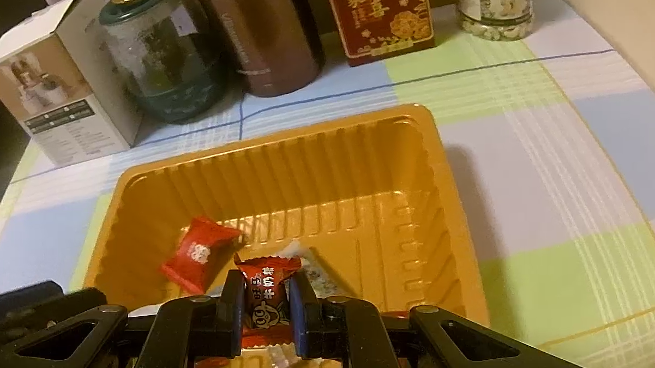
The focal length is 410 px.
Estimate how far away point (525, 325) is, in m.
0.218
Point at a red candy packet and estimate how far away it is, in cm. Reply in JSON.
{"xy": [190, 267], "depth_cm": 32.3}
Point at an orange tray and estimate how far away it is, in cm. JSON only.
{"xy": [365, 191], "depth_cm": 32.6}
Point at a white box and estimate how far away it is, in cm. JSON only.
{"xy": [50, 68], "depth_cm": 39.1}
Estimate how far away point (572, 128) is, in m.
0.294
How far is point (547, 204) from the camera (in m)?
0.264
